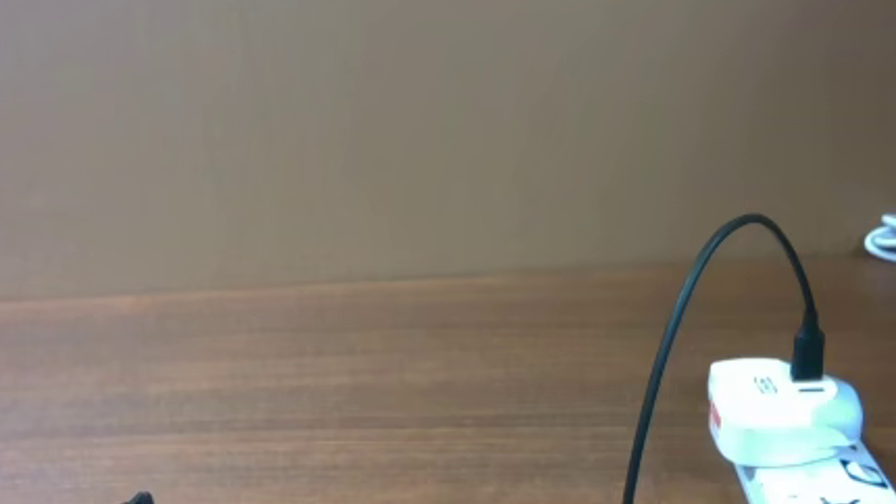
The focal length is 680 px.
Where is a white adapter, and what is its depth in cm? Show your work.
Position in the image: (788, 425)
Edges: (744, 491), (862, 438)
Apparent size = sqrt((862 - 744)**2 + (491 - 438)**2) = 129 px
True size ~ 6.2 cm
Depth = focal length * true size / apparent size = 680 * 6.2 / 129 = 32.7 cm
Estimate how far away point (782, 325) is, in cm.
50.1
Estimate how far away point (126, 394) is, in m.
0.49
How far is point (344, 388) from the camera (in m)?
0.48
